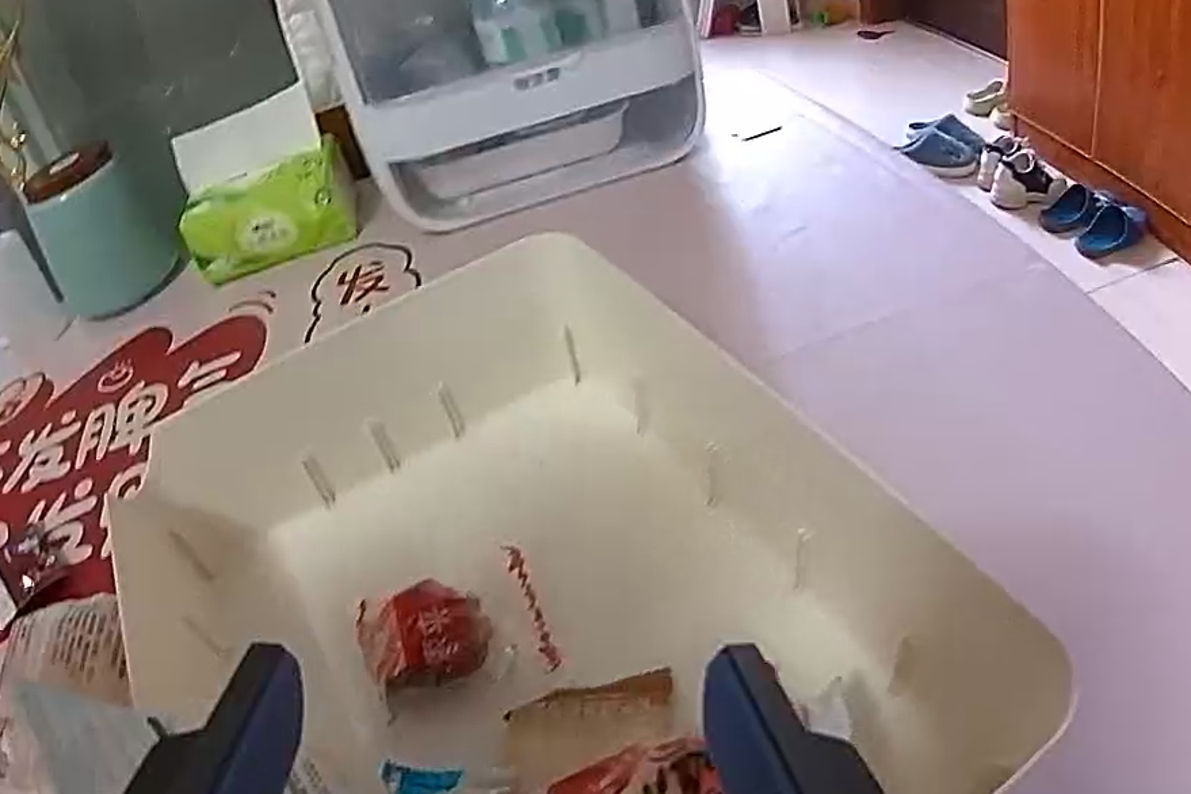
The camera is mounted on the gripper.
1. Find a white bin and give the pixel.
(x=974, y=595)
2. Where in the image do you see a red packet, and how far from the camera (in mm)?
(x=426, y=629), 304 millimetres
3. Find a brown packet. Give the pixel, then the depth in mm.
(x=595, y=703), 283 millimetres
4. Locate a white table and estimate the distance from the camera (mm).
I don't see any white table in this image.
